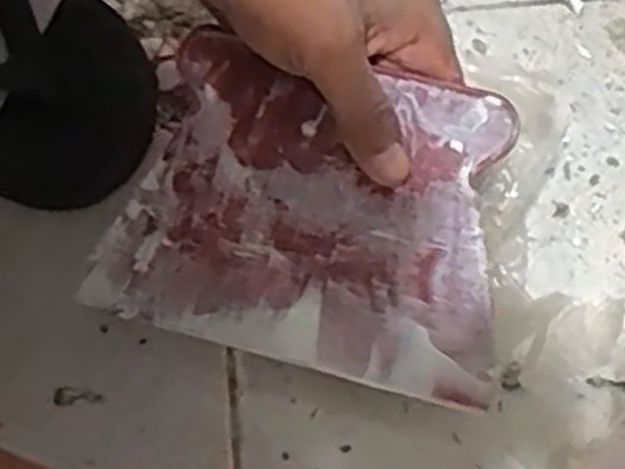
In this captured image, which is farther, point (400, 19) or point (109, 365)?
point (109, 365)

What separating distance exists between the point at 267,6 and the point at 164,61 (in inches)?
6.90

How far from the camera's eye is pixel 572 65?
48.2 cm

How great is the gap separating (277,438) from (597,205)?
0.19 metres

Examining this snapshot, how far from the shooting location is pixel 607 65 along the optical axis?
48.0cm

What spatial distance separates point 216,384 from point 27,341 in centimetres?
9.2

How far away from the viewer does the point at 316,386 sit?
1.415 ft

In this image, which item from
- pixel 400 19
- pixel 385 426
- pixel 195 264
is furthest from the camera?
pixel 385 426

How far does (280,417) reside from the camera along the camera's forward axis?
42.7 cm

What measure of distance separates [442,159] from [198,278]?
110 mm

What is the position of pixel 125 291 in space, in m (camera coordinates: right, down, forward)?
(-0.076, 0.023, 0.386)

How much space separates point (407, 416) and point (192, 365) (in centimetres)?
10.3

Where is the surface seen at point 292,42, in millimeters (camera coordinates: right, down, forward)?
(-7, -68, 329)

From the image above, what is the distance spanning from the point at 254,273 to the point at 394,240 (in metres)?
0.06

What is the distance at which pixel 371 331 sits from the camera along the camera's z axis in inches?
14.57

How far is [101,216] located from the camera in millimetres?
462

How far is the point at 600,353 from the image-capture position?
0.42 m

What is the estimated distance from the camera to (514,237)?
43.1cm

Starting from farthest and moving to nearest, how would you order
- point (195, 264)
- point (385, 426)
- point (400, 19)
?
point (385, 426), point (195, 264), point (400, 19)

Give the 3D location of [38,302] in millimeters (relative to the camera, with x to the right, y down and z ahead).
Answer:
(-130, 33, 452)

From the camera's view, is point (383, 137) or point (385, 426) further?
point (385, 426)

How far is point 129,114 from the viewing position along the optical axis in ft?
1.48

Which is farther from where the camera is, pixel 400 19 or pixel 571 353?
pixel 571 353
